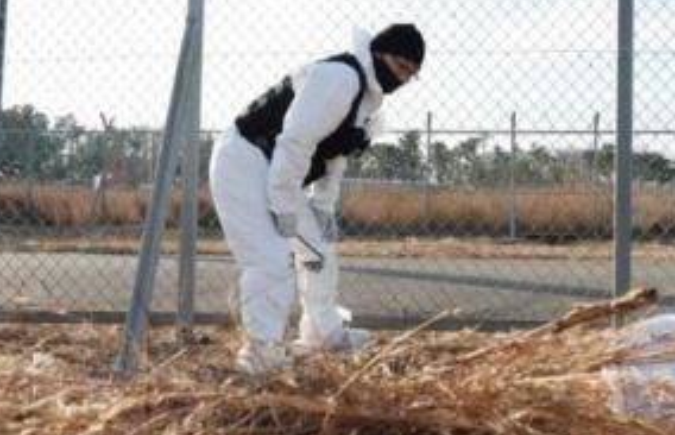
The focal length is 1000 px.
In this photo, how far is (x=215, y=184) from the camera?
5.34m

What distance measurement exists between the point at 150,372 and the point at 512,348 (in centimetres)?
75

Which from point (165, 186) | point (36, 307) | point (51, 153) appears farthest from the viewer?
point (51, 153)

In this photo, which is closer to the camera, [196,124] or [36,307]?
[196,124]

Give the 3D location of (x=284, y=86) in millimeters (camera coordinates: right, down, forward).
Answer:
(-273, -683, 5222)

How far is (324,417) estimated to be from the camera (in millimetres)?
1722

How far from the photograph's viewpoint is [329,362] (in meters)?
2.05

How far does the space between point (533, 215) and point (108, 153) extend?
6679 millimetres

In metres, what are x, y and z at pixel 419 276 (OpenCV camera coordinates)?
(0.77, 0.54, 9.29)

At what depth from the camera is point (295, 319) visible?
6.56m

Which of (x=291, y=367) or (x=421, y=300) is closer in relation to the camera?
(x=291, y=367)

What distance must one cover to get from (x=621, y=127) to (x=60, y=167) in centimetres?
622

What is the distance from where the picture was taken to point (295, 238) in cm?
535

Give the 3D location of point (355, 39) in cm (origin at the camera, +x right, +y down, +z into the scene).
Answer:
(9, -91, 507)

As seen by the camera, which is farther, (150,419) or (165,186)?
(165,186)

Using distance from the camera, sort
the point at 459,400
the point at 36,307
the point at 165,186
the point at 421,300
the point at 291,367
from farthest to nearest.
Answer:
the point at 421,300, the point at 36,307, the point at 165,186, the point at 291,367, the point at 459,400

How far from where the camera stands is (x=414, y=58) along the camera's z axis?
192 inches

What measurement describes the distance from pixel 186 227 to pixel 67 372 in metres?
1.75

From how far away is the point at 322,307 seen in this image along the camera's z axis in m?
5.51

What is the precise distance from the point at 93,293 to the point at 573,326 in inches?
183

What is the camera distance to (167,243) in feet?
33.0

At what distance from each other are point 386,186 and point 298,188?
340 inches

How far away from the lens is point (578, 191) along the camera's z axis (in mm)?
13140
